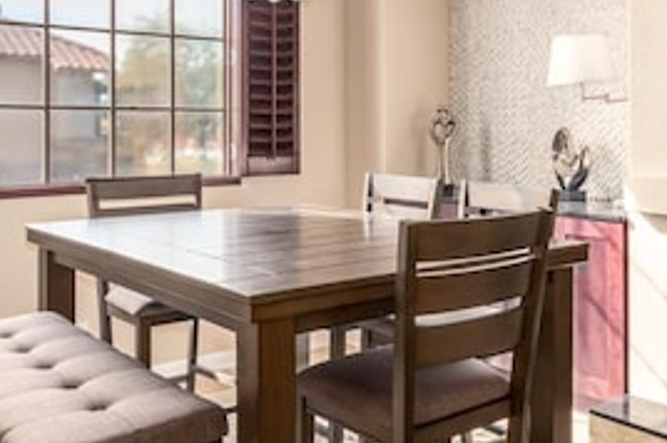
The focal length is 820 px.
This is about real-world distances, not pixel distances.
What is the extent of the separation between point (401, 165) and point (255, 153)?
2.52ft

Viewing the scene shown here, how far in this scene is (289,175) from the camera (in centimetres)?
442

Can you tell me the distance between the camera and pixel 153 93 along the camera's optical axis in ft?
13.2

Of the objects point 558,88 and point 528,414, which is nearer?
point 528,414

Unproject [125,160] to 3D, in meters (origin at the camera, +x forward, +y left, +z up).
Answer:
(3.99, 0.94, 0.30)

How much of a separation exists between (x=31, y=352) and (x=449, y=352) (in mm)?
1108

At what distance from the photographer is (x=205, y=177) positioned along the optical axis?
13.5 ft

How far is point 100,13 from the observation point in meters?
3.86

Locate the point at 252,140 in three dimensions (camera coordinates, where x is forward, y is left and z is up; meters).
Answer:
(4.24, 0.39, 0.42)

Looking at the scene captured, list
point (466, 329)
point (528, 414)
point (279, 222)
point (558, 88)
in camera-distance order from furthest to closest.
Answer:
1. point (558, 88)
2. point (279, 222)
3. point (528, 414)
4. point (466, 329)

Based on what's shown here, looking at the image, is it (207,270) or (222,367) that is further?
(222,367)

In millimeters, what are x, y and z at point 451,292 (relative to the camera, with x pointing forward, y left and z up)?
(1750, -255, -147)

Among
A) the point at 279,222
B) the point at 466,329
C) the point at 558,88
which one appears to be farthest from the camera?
the point at 558,88

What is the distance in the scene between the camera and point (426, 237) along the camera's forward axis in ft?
5.55

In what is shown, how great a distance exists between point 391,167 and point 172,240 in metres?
2.07

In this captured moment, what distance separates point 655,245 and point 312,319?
1.70 meters

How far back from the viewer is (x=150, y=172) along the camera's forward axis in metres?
4.06

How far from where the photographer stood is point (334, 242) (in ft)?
7.62

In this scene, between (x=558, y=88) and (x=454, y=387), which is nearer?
(x=454, y=387)

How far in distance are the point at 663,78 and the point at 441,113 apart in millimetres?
1545

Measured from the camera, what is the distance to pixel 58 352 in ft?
7.33

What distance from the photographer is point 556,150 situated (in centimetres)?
360

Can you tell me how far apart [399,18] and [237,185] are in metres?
1.20
